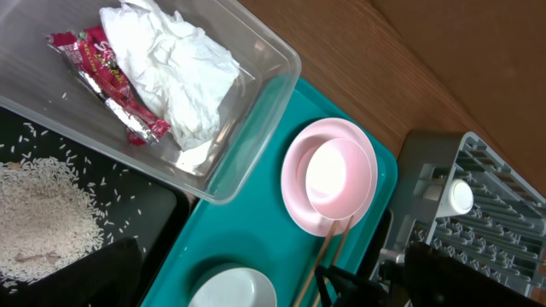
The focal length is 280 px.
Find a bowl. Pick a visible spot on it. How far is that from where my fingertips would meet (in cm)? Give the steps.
Where the fingertips would meet: at (271, 252), depth ≈ 9.5 cm
Bowl: at (338, 175), depth ≈ 45.9 cm
Forward = object depth - fingertip depth = 45.9 - 9.5 = 36.4 cm
Right of the fingertips ≈ 10.7 cm
Down from the fingertips ≈ 0.1 cm
Total distance = √(forward² + right² + down²) = √(36.4² + 10.7² + 0.1²) = 37.9 cm
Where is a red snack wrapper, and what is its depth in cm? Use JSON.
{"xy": [84, 45], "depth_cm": 27.1}
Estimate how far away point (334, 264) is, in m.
0.45
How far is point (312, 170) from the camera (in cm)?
43.6
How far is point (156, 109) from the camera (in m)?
0.31
